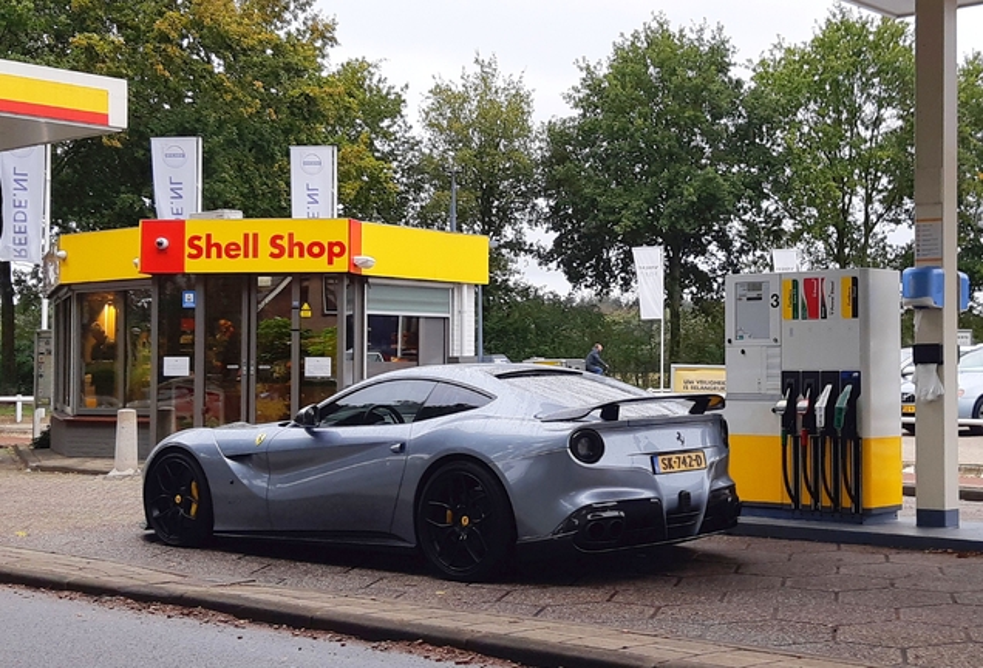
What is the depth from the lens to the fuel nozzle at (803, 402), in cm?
1060.9
